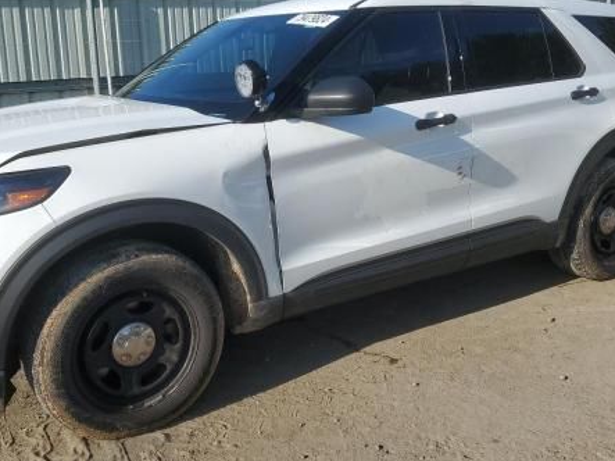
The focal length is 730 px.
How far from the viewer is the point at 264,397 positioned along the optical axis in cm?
343

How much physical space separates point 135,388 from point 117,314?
0.34m

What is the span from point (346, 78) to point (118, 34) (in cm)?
621

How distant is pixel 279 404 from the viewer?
3363 mm

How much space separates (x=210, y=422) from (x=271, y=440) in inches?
12.3

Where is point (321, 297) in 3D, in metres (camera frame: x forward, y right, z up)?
(3.40, 0.06, -0.31)

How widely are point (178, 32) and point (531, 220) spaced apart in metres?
6.09

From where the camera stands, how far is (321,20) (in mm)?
3544

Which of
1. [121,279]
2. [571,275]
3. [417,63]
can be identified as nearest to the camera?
[121,279]

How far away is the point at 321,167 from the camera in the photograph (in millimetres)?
3290

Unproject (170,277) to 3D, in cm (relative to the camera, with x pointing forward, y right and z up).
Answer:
(295, -56, -19)

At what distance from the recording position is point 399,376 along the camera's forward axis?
3.60 m

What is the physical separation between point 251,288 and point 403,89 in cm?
128

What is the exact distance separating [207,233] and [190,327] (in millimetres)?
408

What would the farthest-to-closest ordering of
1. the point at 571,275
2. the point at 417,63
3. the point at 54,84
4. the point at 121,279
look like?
the point at 54,84, the point at 571,275, the point at 417,63, the point at 121,279

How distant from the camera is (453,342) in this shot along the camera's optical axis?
3.99 metres

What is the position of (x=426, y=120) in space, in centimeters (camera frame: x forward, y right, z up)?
(364, 60, 55)

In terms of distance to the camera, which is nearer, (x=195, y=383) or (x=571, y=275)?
(x=195, y=383)

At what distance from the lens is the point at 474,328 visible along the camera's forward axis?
13.7 ft

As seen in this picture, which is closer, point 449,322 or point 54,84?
point 449,322

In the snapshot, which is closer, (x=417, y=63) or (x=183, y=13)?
(x=417, y=63)

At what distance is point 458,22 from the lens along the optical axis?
3928 mm

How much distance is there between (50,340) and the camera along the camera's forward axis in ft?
9.02
